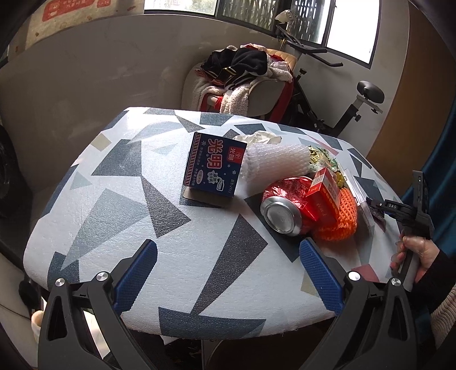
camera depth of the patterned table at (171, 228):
22.7 cm
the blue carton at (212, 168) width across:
7.9 cm
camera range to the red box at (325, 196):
20.8 cm
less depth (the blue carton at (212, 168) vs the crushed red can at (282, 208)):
the crushed red can
